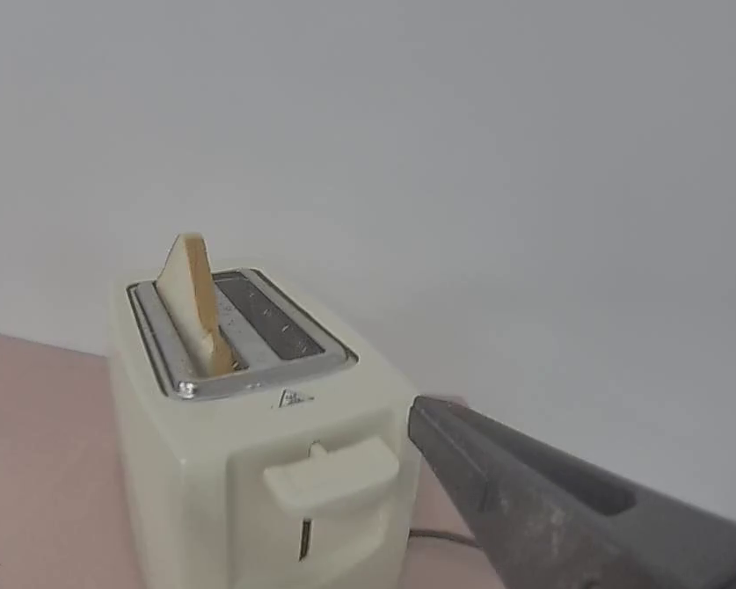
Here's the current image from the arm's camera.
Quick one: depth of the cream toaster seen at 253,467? I'd say 0.171 m.
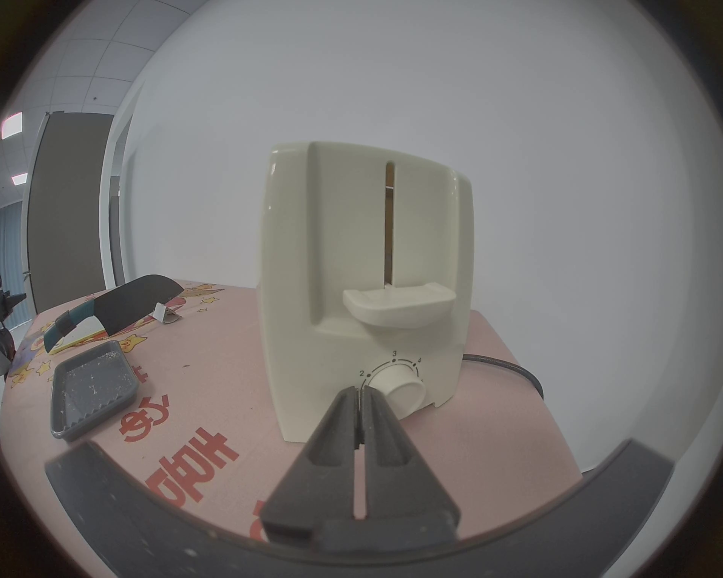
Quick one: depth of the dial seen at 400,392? I'd say 0.086 m.
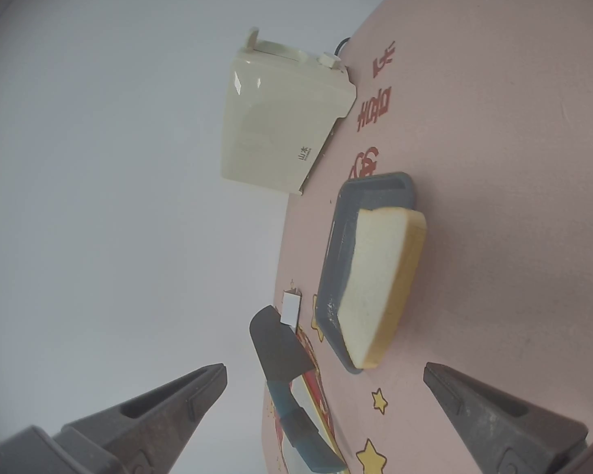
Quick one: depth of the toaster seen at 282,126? I'd say 0.280 m.
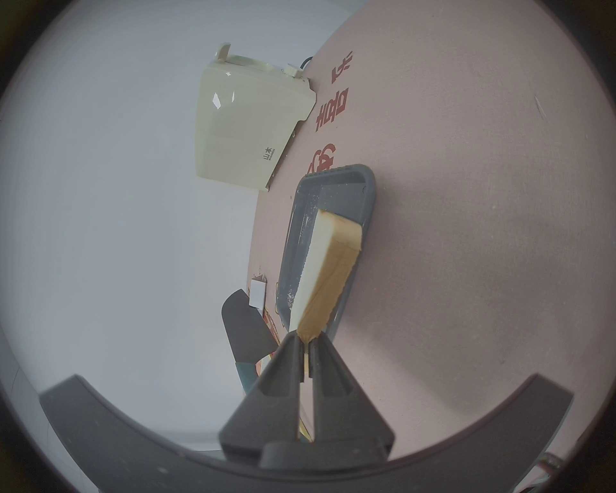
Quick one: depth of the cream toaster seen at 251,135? I'd say 0.220 m.
